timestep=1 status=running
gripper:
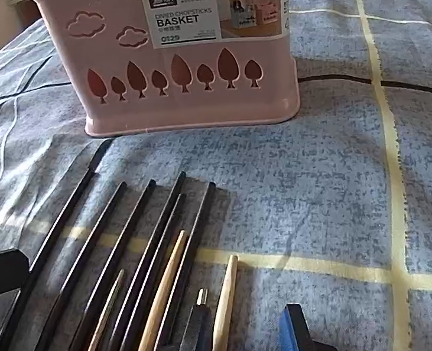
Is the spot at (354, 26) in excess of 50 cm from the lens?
no

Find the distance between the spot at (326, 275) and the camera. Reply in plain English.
The depth is 13.3 cm.

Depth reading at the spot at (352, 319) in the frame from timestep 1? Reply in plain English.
I'd estimate 11.8 cm.

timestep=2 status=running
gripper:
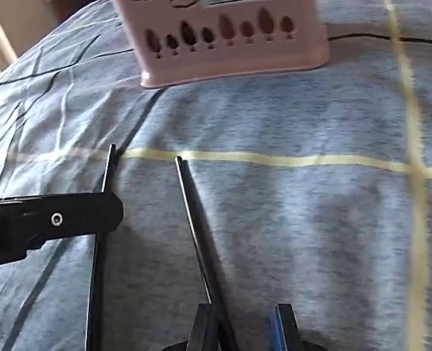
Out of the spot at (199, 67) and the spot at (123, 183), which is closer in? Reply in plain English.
The spot at (123, 183) is closest.

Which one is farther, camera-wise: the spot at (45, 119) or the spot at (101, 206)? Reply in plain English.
The spot at (45, 119) is deeper.

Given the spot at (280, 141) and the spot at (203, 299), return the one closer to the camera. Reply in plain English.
The spot at (203, 299) sits closer.

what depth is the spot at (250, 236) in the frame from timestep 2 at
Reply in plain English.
15.0 cm from the camera.

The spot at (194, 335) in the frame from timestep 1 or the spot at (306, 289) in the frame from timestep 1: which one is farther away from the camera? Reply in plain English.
The more distant is the spot at (306, 289) in the frame from timestep 1.

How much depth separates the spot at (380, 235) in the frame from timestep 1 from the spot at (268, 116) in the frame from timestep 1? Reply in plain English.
7.3 cm more distance.

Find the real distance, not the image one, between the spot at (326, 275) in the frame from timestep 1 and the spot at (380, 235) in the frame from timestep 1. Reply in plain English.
Approximately 3.2 cm.

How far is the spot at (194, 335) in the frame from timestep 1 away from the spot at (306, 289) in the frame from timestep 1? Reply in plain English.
Roughly 5.3 cm.

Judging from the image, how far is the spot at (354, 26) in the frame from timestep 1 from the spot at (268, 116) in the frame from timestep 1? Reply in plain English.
Looks like 17.7 cm.

